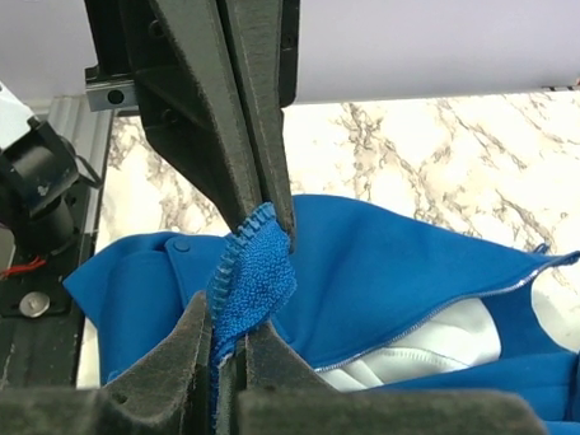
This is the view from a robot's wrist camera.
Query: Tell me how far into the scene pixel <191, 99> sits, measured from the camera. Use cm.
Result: 14.9 centimetres.
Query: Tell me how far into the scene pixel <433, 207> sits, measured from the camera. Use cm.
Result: 60.9 centimetres.
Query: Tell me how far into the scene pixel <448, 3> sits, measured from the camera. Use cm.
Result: 71.7 centimetres.
